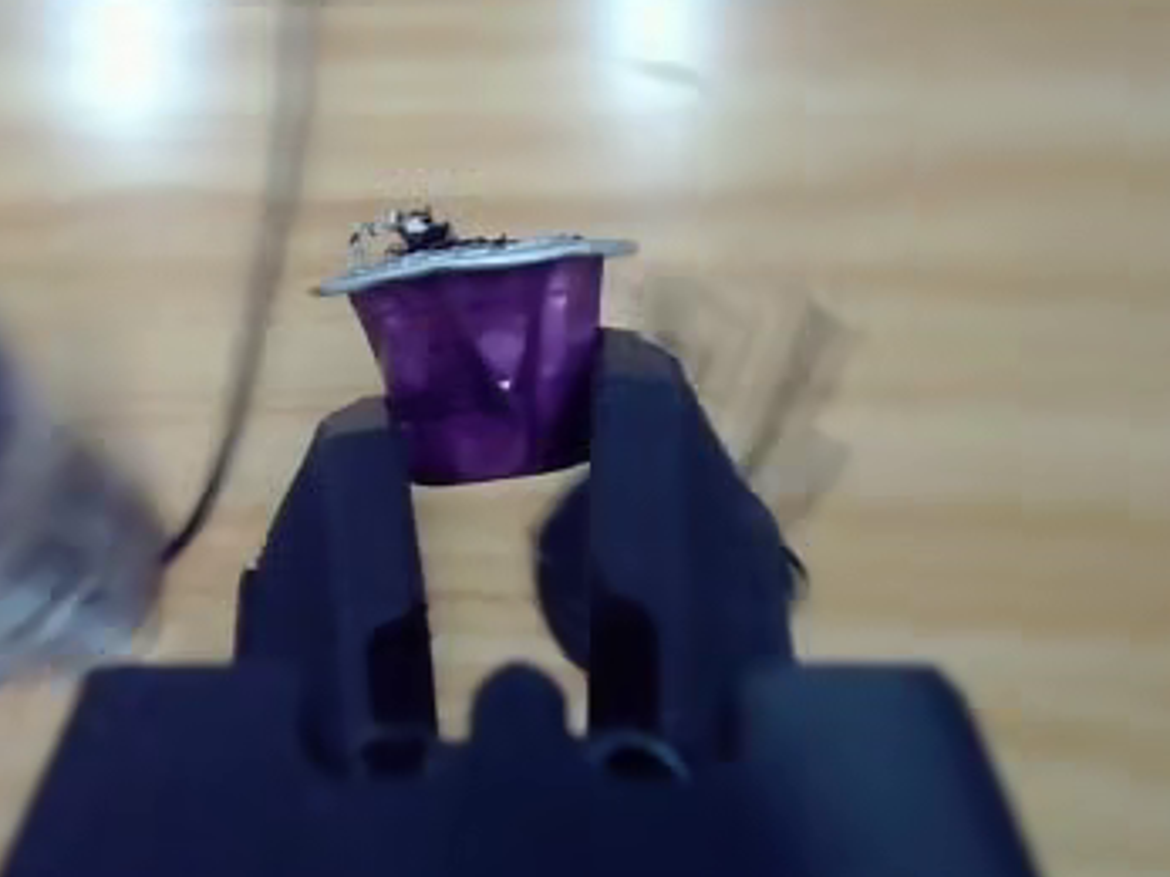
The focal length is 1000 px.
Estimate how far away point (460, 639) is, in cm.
42.7
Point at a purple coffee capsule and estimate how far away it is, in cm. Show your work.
Location: (487, 325)
Edge pixels: (442, 483), (479, 239)
Apparent size = √((479 - 442)² + (483 - 239)²) = 247 px
Actual size ≈ 2.8 cm
Distance from the camera = focal length · actual size / apparent size = 1000 · 2.8 / 247 = 11.3 cm
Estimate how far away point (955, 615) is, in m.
0.430
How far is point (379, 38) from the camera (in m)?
0.557
